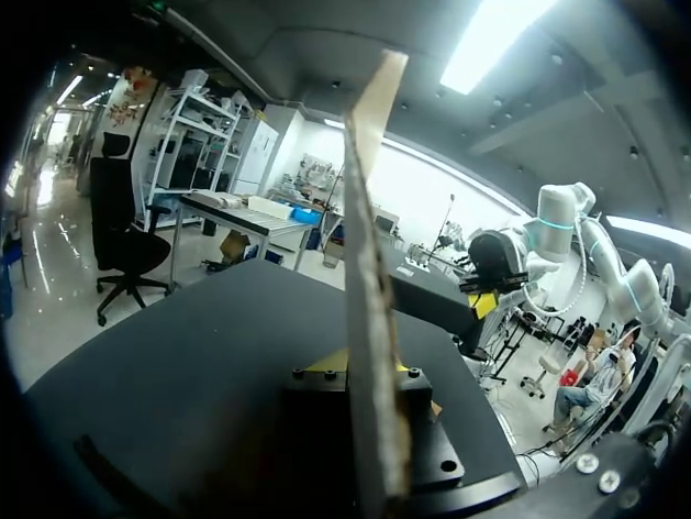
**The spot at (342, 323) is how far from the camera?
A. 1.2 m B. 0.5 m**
B

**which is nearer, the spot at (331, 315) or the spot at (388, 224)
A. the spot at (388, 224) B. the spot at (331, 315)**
B

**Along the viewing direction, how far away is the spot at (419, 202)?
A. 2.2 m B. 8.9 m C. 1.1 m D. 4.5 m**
D

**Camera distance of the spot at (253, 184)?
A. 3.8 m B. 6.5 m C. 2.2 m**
A

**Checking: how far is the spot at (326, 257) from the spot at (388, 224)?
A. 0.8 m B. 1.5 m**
B

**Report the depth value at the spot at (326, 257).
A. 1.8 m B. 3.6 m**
B

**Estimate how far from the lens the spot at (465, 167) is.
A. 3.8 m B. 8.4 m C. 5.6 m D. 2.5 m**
A

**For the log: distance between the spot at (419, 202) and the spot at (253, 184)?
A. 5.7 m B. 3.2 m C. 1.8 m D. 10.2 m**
B

